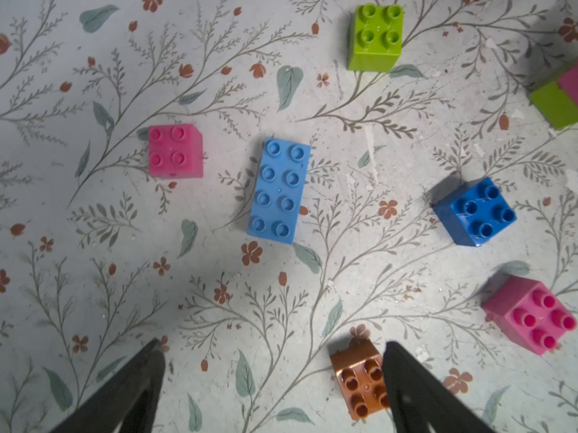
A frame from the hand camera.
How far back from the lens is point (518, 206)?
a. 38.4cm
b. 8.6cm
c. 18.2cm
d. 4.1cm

c.

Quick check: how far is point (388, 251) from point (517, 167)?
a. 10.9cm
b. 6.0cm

a.

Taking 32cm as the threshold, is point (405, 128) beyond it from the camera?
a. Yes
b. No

b.

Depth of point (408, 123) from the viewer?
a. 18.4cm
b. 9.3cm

a.

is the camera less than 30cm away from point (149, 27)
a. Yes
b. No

a.

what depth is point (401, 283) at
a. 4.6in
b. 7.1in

b.

